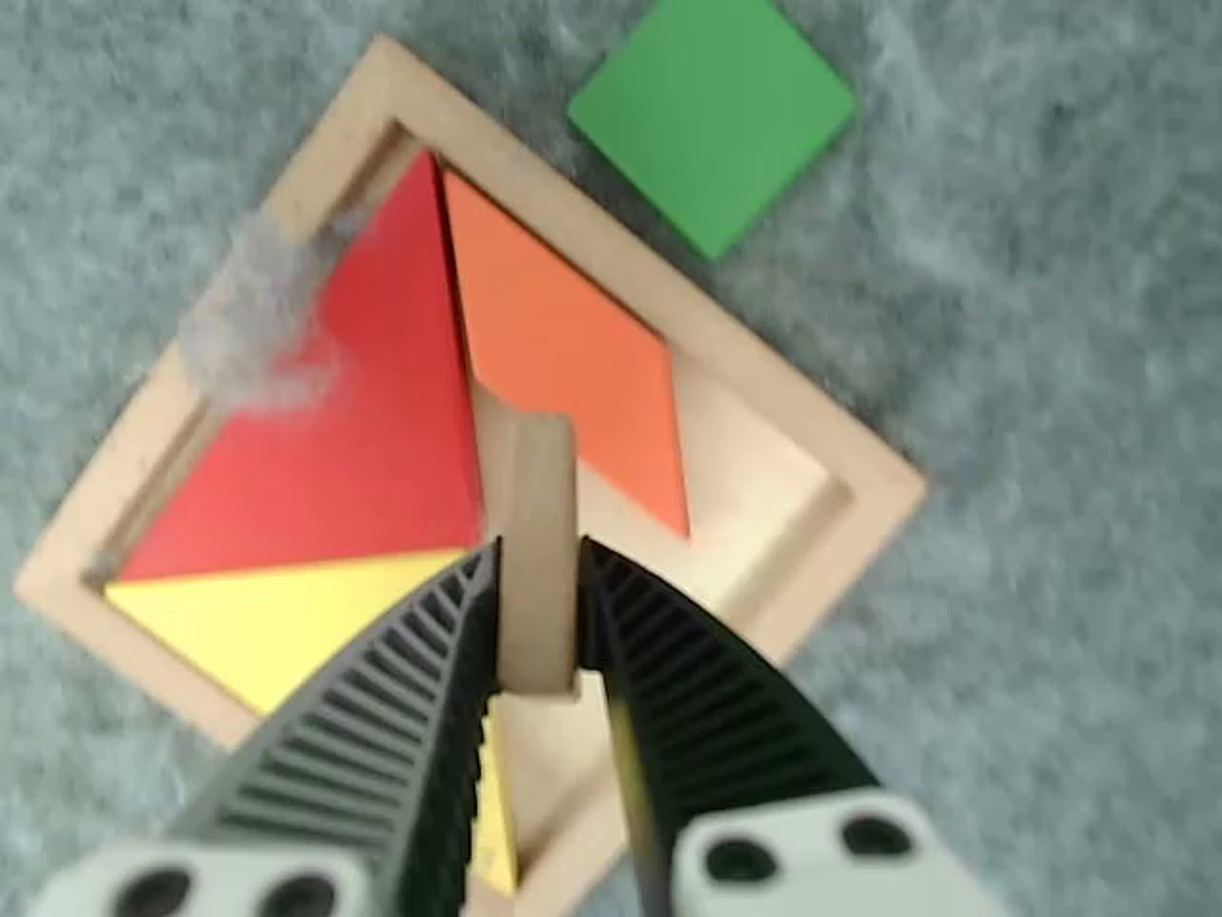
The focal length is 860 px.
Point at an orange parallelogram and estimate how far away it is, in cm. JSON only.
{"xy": [575, 352], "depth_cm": 14.5}
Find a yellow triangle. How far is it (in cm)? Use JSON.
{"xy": [289, 619], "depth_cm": 15.7}
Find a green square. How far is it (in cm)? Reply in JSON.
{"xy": [711, 106], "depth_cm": 13.8}
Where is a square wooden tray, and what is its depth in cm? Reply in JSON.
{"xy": [841, 461], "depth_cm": 14.7}
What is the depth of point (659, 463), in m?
0.148
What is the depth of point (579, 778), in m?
0.168
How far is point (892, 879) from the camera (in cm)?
7.0
